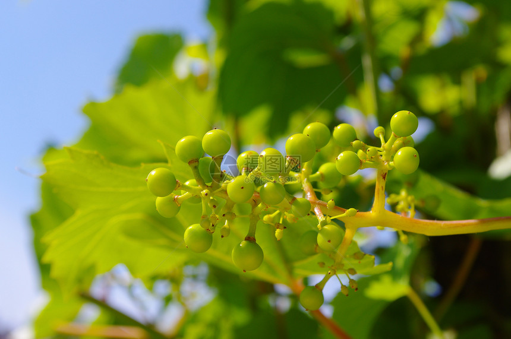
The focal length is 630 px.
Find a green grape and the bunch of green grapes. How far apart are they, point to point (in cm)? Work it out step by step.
Green grape: pixel (248, 255), depth: about 15.5 cm
Bunch of green grapes: pixel (274, 187), depth: about 15.2 cm
Difference across the image: about 1.8 cm
Depth difference = 15.5 - 15.2 = 0.3 cm
Distance = sqrt(difference across the image^2 + depth difference^2) = sqrt(1.8^2 + 0.3^2) = 1.8 cm
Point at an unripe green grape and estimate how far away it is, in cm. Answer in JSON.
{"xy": [300, 147], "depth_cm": 15.8}
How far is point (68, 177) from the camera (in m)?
0.216
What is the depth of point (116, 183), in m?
0.213
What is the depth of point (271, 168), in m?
0.155
